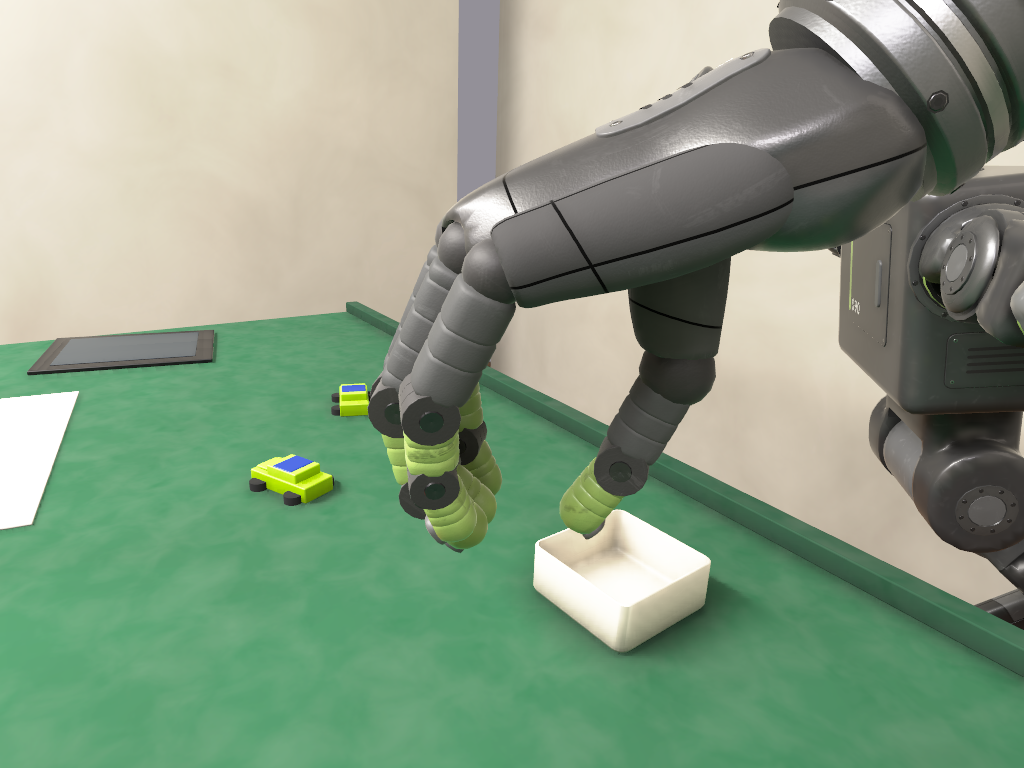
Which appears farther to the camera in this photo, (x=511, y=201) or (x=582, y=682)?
(x=582, y=682)

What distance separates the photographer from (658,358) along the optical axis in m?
0.195

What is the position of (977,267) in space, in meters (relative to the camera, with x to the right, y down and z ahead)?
(0.393, -0.098, 0.565)

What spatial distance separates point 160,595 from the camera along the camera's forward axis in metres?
0.615

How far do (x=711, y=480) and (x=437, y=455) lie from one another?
72.3 cm

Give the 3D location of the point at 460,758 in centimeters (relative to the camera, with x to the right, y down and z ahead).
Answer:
(-3.5, 25.7, 46.0)

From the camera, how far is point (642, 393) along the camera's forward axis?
0.656 feet

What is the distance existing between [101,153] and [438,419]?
2434 millimetres

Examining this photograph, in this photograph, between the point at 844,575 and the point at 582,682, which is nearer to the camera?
the point at 582,682

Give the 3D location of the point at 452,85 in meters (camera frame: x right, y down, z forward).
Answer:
(-0.238, -1.195, 2.677)

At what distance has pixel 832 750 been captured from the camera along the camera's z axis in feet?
1.564

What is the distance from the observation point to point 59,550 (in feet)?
2.224

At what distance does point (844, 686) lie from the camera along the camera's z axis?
536 mm

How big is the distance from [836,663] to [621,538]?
223 mm

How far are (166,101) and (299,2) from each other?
568 mm

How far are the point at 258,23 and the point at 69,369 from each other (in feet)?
5.152

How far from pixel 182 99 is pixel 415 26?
35.36 inches

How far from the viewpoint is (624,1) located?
2.356m

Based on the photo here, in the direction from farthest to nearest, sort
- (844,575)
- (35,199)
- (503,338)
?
(503,338) → (35,199) → (844,575)

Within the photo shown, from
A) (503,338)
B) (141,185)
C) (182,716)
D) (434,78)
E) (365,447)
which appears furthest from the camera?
(503,338)

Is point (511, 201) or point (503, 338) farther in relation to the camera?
point (503, 338)

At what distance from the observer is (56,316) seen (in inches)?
84.72

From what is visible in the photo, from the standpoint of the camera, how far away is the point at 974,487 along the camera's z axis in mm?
754
